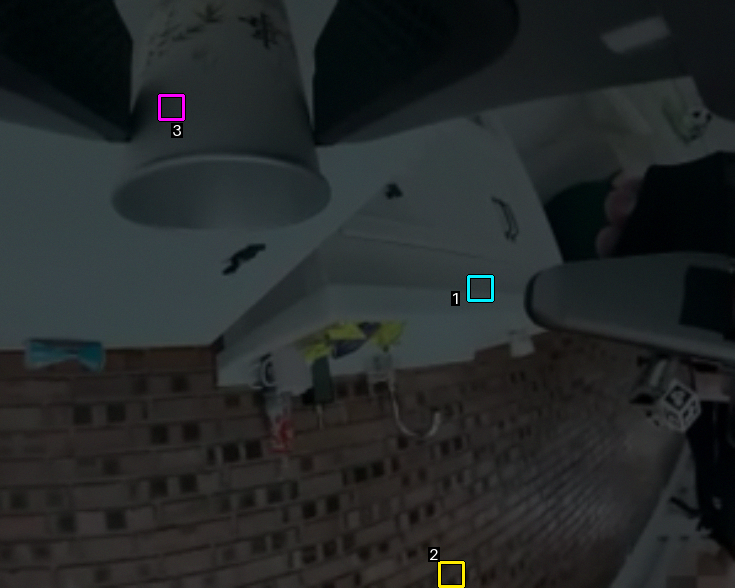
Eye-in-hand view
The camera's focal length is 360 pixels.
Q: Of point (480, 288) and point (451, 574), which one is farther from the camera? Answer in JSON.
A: {"answer": "point (451, 574)"}
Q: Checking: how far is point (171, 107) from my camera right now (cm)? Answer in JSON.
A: {"answer_cm": 7.5}
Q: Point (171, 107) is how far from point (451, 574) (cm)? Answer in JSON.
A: {"answer_cm": 145.9}
